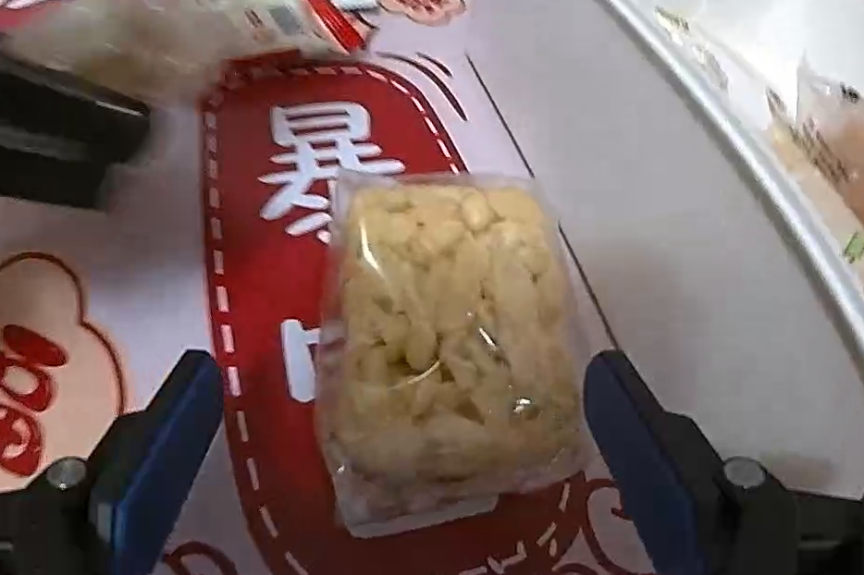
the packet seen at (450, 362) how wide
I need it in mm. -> 69
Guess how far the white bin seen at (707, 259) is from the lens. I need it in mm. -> 120
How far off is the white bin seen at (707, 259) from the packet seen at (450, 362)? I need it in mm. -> 66
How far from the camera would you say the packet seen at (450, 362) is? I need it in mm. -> 127
